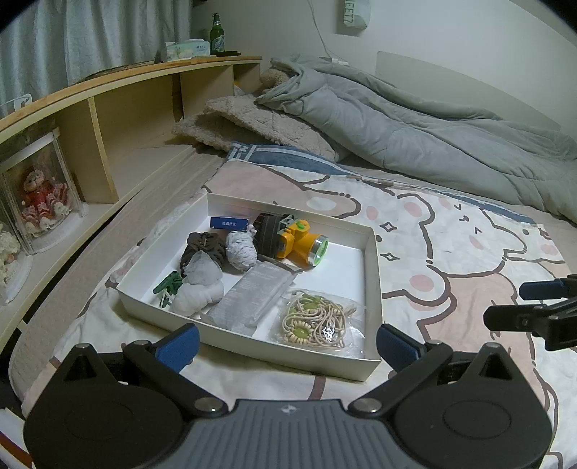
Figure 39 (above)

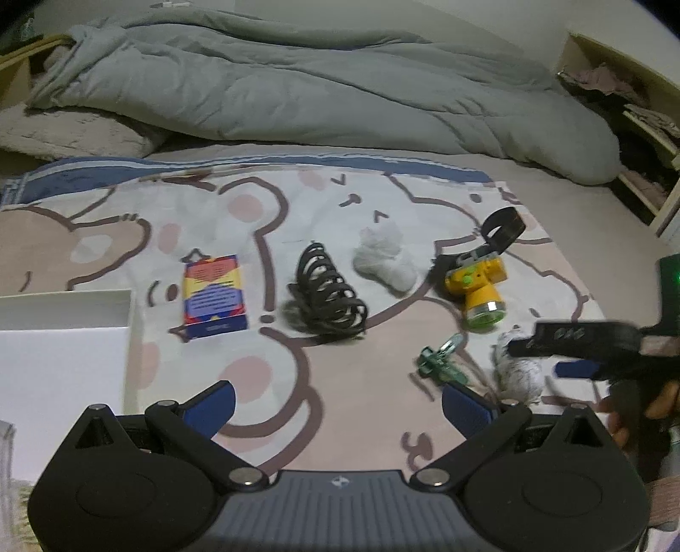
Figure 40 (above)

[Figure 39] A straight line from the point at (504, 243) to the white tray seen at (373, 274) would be 0.427 m long.
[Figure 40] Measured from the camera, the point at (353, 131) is 0.564 m away.
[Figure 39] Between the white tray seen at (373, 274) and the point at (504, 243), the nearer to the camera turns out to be the white tray seen at (373, 274).
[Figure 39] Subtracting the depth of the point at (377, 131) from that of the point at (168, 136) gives 0.143 m.
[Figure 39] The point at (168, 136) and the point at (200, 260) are 0.786 m apart.
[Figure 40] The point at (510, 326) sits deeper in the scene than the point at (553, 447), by 0.282 m.
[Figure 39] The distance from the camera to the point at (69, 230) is 0.423 m.
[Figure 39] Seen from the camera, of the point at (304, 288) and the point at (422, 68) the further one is the point at (422, 68).
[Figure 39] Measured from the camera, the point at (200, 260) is 0.329 m away.
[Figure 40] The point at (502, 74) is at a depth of 0.756 m.
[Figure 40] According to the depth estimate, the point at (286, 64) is 0.535 m from the camera.
